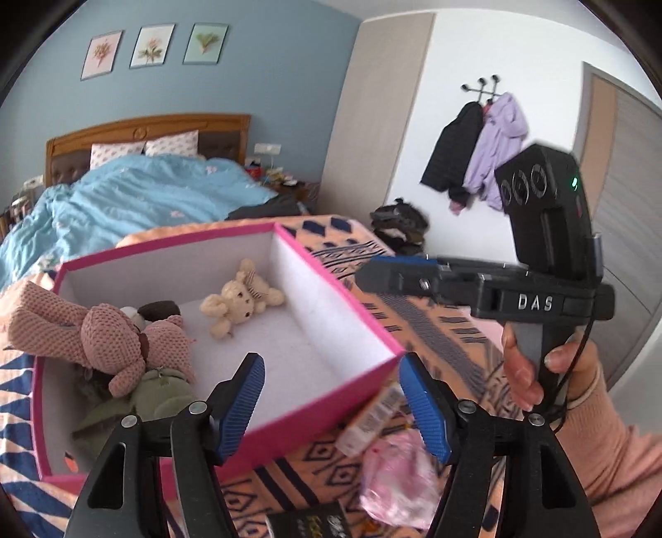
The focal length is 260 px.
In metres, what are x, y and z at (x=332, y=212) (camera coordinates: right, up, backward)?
(-0.004, 0.772, -2.399)

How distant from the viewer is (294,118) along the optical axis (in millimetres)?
1871

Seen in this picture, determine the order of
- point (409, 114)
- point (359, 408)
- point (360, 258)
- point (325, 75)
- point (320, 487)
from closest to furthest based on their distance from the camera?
point (320, 487) < point (359, 408) < point (360, 258) < point (409, 114) < point (325, 75)

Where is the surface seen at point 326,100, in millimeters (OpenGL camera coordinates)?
(-62, 1797, -1897)

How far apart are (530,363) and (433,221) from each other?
166.2 centimetres

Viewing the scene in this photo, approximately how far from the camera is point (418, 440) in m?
0.19

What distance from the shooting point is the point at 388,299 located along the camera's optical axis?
441mm

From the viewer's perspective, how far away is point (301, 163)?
2202mm

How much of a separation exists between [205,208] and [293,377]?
0.88 m

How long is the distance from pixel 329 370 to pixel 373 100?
2223 millimetres

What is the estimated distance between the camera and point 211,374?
0.24 meters

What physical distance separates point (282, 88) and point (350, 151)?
85.4 cm

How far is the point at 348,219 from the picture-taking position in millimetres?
672

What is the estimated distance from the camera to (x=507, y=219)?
3.907 feet

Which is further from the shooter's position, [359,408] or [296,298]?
[296,298]

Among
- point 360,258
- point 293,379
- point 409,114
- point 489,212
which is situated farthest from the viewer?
point 409,114

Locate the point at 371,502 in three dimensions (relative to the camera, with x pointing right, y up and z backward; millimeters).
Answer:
(29, -157, -142)

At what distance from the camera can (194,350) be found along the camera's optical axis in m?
0.26

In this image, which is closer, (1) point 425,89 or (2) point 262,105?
(1) point 425,89

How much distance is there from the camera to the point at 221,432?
0.06 m

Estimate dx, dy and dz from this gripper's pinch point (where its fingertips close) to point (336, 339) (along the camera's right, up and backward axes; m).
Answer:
(0.004, -0.016, -0.142)

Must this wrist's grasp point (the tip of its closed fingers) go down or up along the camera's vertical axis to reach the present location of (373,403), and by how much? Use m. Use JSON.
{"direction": "down", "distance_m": 0.066}

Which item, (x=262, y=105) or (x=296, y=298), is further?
(x=262, y=105)

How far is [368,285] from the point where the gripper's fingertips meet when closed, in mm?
47

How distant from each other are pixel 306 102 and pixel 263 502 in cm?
252.5

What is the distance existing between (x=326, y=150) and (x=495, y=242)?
1787mm

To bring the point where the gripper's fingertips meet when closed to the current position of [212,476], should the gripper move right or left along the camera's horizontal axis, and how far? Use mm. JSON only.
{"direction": "left", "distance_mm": 30}
